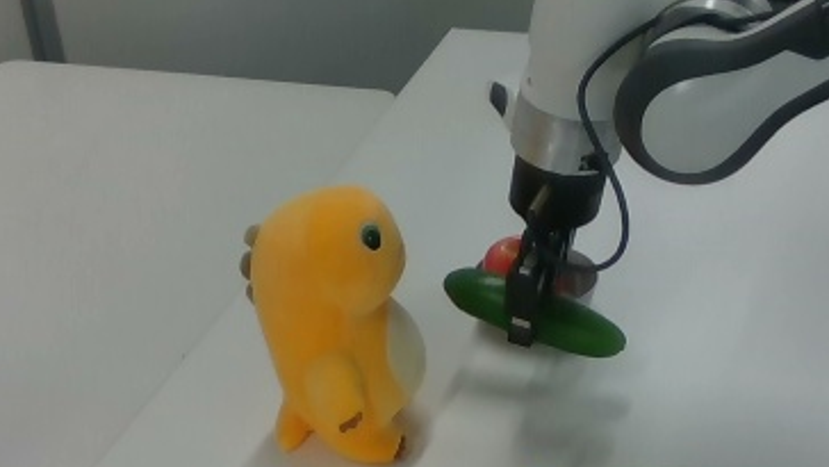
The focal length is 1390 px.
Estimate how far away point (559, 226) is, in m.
1.10
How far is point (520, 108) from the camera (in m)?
1.06
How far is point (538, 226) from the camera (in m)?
1.11
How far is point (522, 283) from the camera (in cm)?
111.1
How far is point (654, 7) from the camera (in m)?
0.99
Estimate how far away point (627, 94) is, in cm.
93.7
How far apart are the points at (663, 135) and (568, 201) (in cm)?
16.9
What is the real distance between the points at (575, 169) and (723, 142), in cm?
16.1
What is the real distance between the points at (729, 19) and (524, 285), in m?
0.26
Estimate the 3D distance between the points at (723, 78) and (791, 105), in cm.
4.9
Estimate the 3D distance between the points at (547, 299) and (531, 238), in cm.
11.8
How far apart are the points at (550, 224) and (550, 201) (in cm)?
2.1
